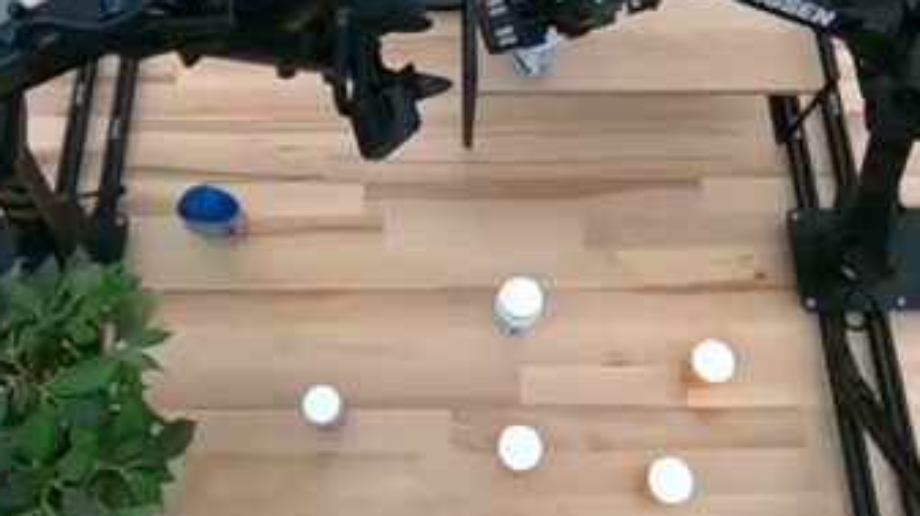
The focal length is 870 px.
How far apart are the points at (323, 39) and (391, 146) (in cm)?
9.0
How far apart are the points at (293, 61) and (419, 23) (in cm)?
14.6
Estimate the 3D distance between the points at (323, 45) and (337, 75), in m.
0.046
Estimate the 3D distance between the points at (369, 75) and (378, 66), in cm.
0.9
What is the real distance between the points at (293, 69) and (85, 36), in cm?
14.4
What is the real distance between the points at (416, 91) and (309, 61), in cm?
7.8
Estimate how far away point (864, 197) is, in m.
0.871
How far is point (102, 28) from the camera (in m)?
0.535
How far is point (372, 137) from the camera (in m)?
0.619
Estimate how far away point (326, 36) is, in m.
0.603
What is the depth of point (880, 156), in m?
0.800
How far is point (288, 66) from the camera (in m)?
0.620
